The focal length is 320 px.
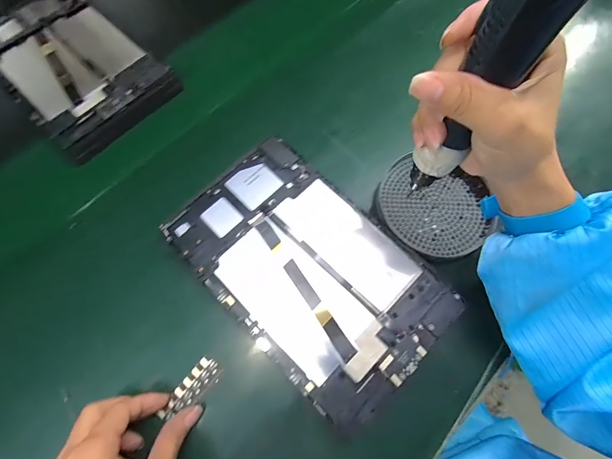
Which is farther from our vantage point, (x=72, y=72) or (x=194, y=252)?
(x=72, y=72)

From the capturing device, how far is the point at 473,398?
279 millimetres

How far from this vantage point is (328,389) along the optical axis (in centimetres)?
25.6

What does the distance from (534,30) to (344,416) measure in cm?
27.1

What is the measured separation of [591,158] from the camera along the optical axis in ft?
1.148

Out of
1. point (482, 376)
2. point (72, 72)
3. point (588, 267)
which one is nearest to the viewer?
point (588, 267)

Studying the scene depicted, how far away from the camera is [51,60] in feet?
1.253

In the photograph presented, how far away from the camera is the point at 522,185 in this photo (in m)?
0.220

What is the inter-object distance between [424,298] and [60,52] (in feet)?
1.612

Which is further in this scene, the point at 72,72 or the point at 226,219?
the point at 72,72

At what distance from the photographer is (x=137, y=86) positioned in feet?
1.191

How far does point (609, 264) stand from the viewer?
229 mm

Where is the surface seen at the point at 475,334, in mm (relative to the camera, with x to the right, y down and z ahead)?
(155, 96, 298)

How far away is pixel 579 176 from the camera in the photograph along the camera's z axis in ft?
1.152

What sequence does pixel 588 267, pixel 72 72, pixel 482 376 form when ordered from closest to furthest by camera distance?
pixel 588 267
pixel 482 376
pixel 72 72

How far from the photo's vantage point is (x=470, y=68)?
0.183 metres

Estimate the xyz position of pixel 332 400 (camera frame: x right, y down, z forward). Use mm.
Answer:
(21, 134, 254)

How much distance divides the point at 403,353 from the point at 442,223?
0.135 m

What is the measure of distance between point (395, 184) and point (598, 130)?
0.240 meters

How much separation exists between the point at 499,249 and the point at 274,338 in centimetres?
18.8

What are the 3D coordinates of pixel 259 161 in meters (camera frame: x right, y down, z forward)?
(-0.046, -0.068, 0.324)

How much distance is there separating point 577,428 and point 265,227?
0.310 m
